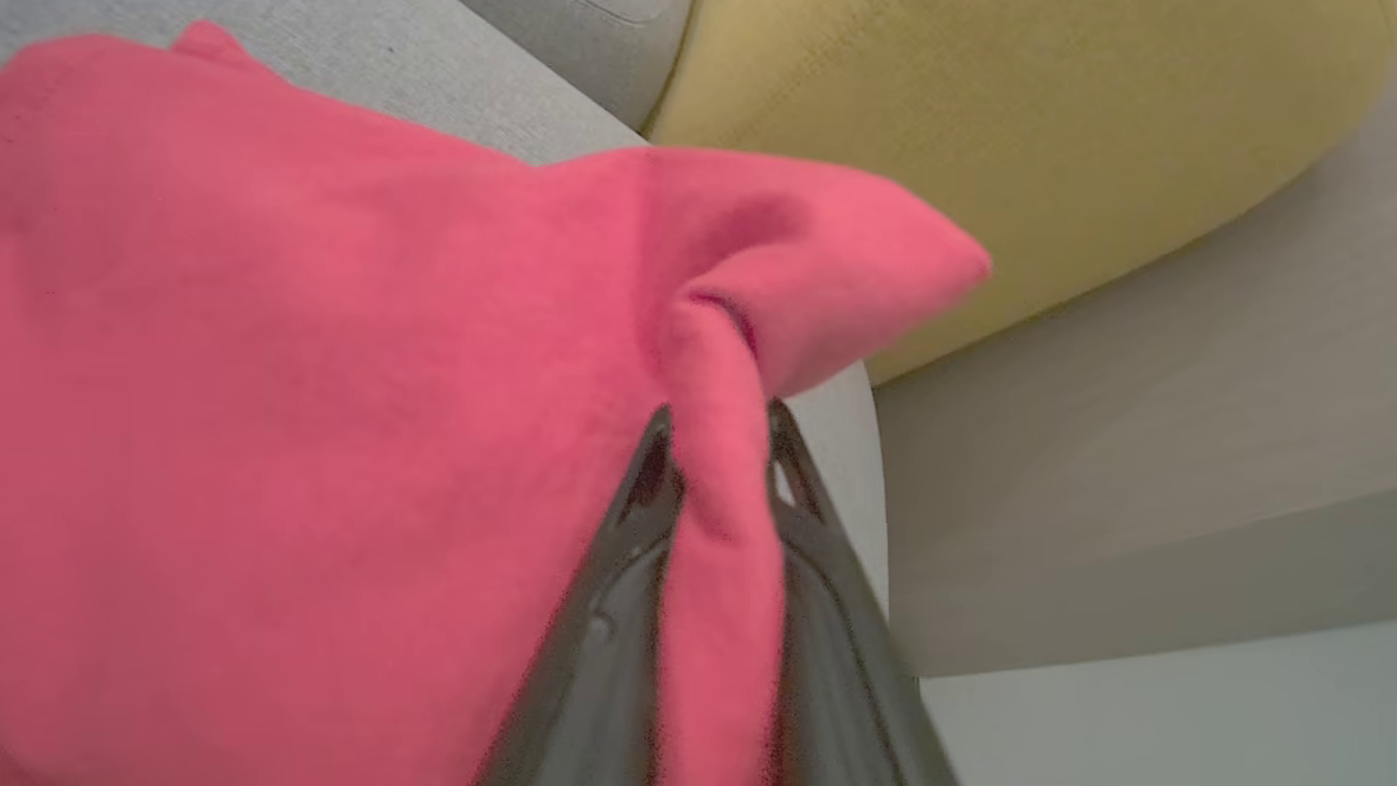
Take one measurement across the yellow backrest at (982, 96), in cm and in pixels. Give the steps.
Physical size ≈ 42.8 cm
Edge pixels: (664, 96), (1375, 96)
Size in the image = 1375 - 664 = 711 px
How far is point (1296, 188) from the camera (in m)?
0.429
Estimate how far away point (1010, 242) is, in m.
0.462
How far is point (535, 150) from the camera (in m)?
0.296
